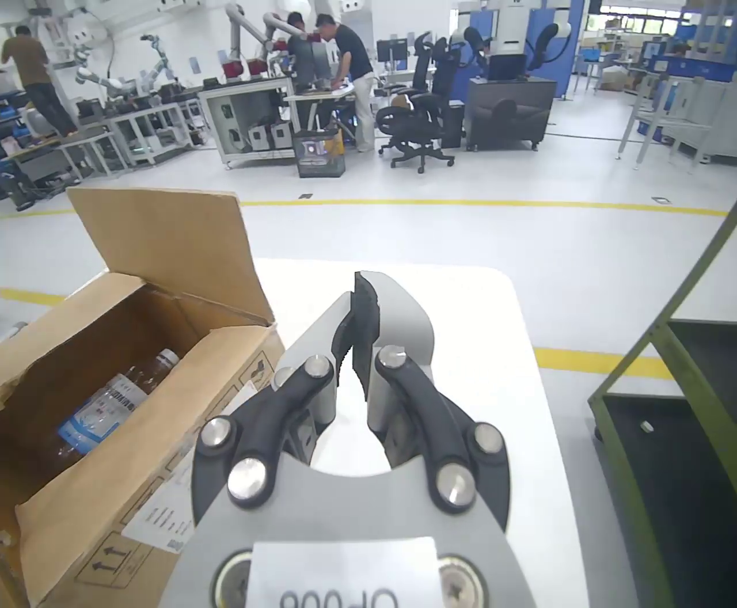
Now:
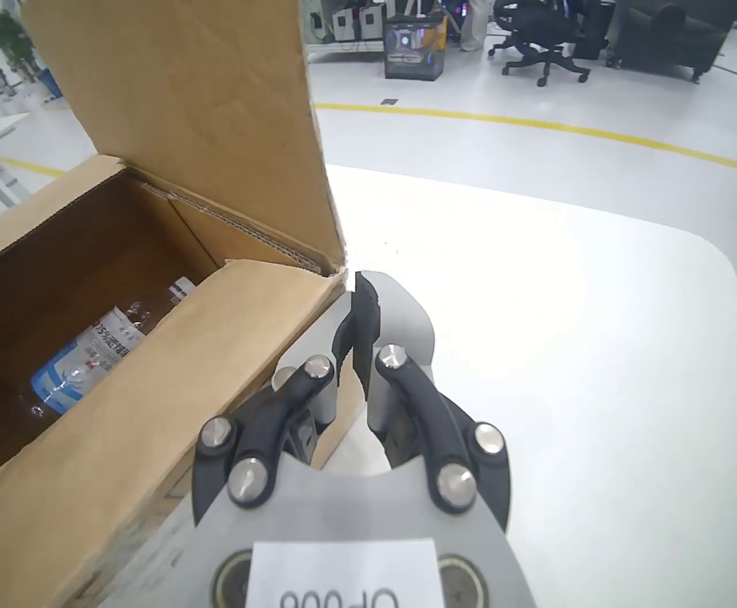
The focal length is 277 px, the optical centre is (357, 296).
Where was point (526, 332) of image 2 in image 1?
hidden
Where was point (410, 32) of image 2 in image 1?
[314, 143]
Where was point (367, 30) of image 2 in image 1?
[279, 142]
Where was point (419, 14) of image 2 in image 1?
[319, 129]
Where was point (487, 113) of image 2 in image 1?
[385, 197]
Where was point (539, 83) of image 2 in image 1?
[419, 171]
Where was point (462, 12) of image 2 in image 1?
[353, 123]
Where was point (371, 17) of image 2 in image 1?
[281, 132]
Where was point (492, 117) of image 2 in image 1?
[388, 200]
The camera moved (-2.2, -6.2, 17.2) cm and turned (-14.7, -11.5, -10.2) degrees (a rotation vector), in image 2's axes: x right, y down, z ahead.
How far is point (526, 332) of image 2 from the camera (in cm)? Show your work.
Match in image 1: hidden, so can't triangulate
Depth ≈ 25.4 cm
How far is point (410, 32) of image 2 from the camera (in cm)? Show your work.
Match in image 1: (314, 143)
Lens distortion: too large to triangulate
Depth ≈ 200.9 cm
